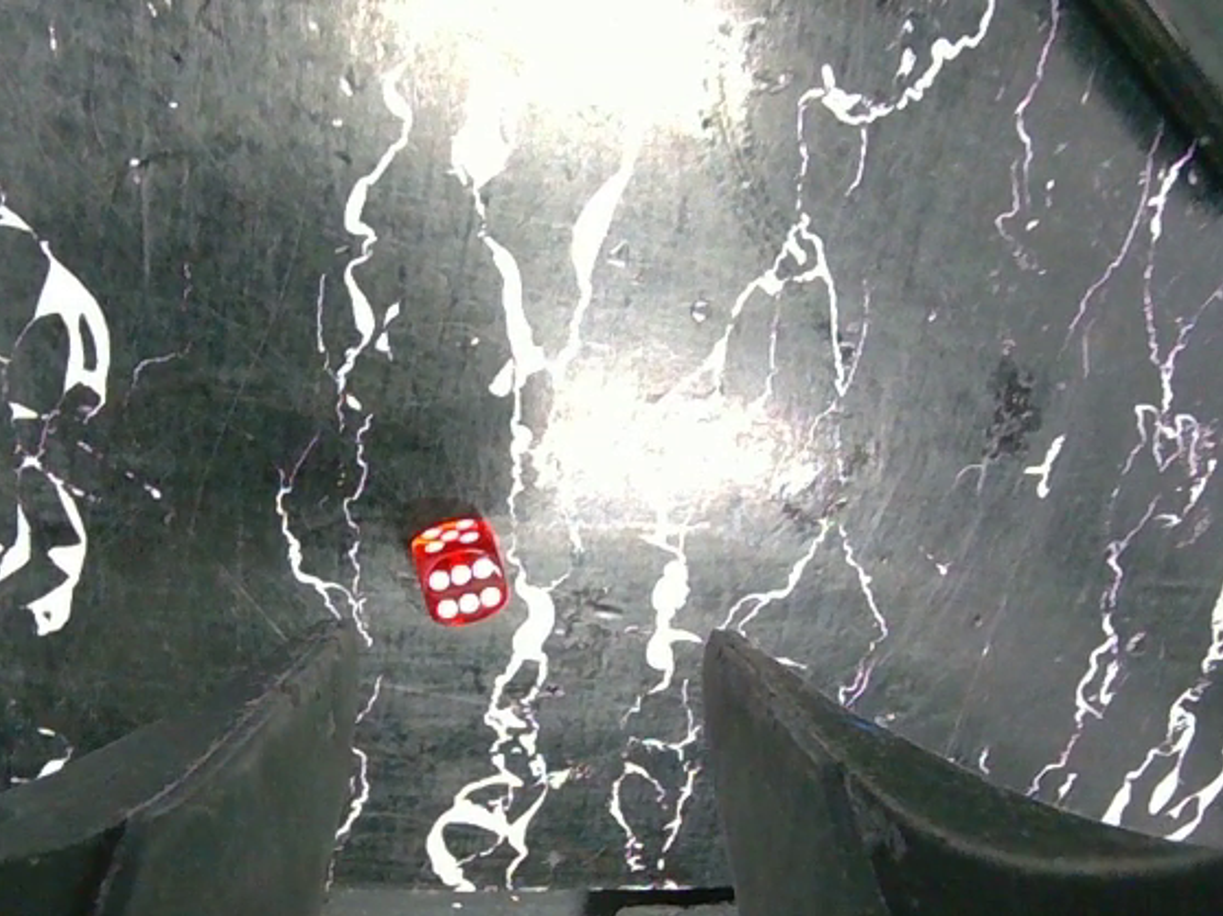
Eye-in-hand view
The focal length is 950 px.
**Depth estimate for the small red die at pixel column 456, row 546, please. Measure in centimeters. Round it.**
20 centimeters

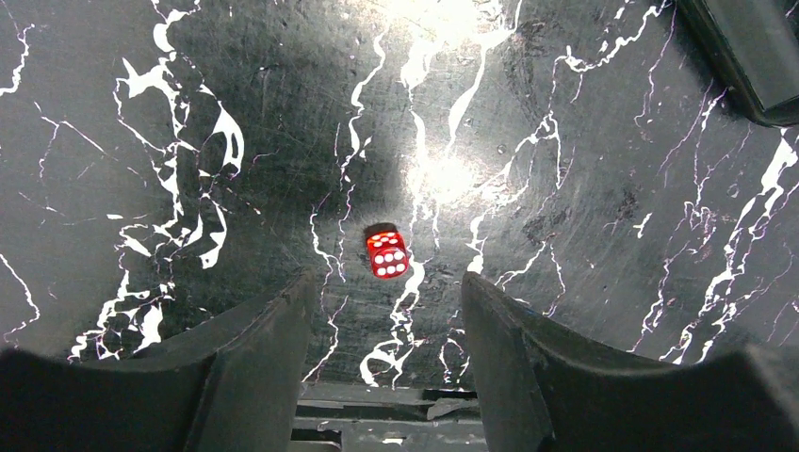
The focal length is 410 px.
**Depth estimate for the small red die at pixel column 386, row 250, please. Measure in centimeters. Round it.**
19 centimeters

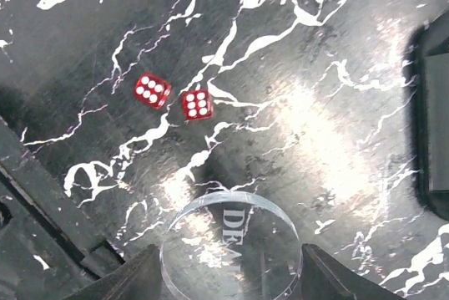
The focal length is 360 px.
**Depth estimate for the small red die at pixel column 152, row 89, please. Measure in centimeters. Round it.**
23 centimeters

